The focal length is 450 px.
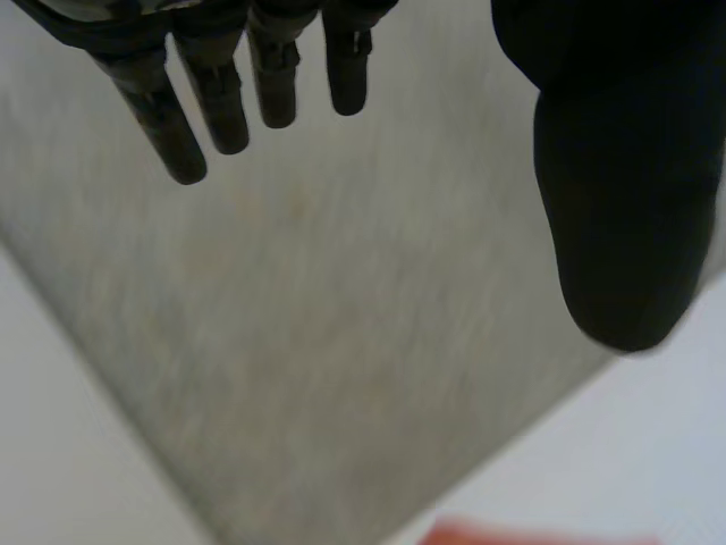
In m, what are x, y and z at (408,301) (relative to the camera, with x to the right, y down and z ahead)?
(0.057, 0.032, 0.573)

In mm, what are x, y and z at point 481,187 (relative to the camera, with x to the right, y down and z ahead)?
(156, -118, 591)

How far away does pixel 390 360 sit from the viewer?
56.6cm

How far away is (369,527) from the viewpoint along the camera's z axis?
0.551m

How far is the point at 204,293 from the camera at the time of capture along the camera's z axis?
549mm

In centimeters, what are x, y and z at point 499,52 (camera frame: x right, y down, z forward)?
(18.6, -30.6, 60.6)

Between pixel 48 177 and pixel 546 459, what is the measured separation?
0.679m

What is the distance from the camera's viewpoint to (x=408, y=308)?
1.877ft

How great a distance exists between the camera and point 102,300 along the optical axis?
0.538 m

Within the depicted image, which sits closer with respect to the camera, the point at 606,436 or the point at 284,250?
the point at 606,436

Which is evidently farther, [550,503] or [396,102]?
[396,102]

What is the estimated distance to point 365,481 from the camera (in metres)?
0.554

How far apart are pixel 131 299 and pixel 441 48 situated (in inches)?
20.36

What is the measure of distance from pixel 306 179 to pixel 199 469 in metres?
0.381

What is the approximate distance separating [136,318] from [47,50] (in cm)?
35.0

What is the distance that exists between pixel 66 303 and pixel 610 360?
69.8 cm

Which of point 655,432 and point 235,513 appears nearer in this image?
point 655,432

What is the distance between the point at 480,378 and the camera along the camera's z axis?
22.66 inches

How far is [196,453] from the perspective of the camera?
0.538 metres

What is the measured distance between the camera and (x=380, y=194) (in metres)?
0.577

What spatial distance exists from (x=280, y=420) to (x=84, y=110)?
45.4 centimetres
